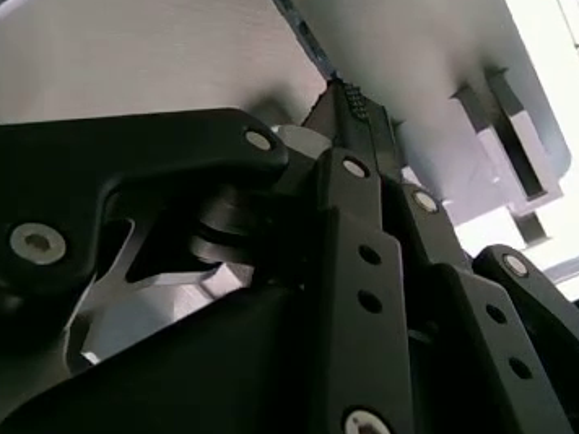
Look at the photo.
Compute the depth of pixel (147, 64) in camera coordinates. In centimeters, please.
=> approximately 19.3cm
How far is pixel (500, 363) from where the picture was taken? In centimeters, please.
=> approximately 8.6cm
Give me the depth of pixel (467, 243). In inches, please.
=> approximately 9.6in
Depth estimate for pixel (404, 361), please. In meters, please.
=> approximately 0.080m
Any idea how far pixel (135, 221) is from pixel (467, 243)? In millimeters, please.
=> approximately 169mm
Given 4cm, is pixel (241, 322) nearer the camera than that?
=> no
